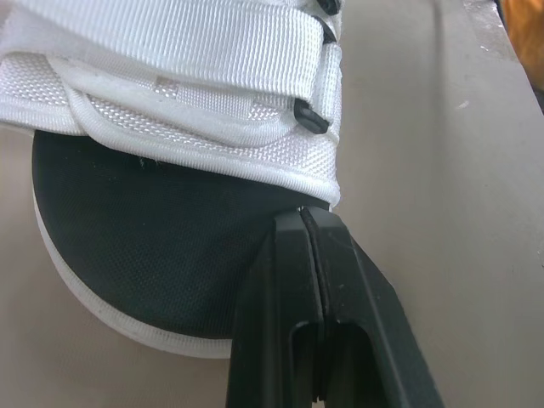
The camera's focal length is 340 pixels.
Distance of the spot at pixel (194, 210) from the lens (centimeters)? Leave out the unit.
9.3
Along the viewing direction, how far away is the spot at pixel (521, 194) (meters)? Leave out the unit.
0.177
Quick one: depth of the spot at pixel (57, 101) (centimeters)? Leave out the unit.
9.1
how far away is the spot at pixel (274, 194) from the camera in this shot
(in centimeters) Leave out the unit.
9.9
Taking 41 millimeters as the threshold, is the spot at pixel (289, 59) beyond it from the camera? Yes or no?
yes
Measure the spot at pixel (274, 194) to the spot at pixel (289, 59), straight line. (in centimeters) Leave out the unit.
3.8
